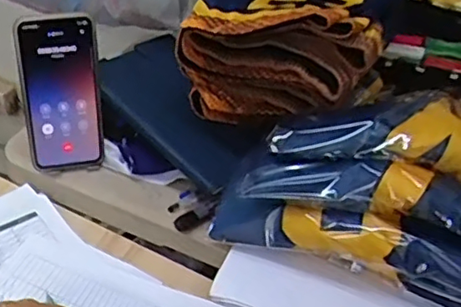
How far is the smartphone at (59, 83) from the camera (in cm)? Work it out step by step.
Opposite edges: (52, 16), (71, 169)
Actual span across the view: about 16.7 cm
Span in pixels = sqrt((71 - 52)^2 + (169 - 16)^2) = 154 px
Focal length: about 590 px
Distance = focal length * actual span / span in pixels = 590 * 16.7 / 154 = 64.0 cm
